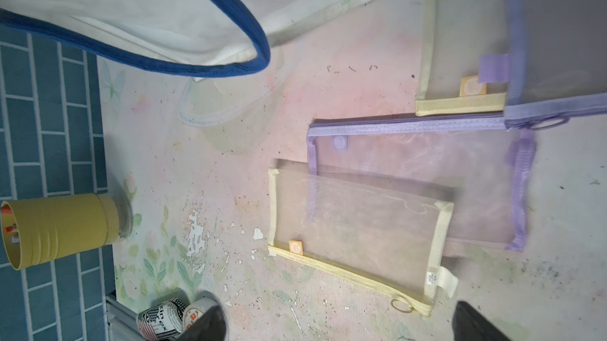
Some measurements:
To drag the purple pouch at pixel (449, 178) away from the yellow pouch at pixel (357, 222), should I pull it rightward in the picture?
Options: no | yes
yes
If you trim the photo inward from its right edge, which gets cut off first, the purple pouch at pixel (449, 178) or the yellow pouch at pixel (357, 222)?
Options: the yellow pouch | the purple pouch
the purple pouch
